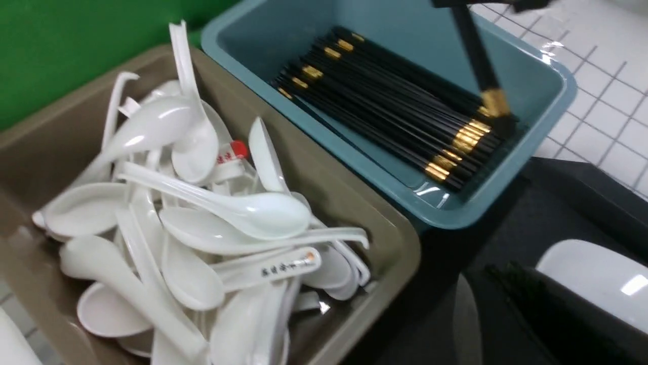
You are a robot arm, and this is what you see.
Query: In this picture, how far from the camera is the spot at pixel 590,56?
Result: 58 cm
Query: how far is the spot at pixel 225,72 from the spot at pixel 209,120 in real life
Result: 5 cm
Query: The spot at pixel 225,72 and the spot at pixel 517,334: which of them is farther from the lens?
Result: the spot at pixel 225,72
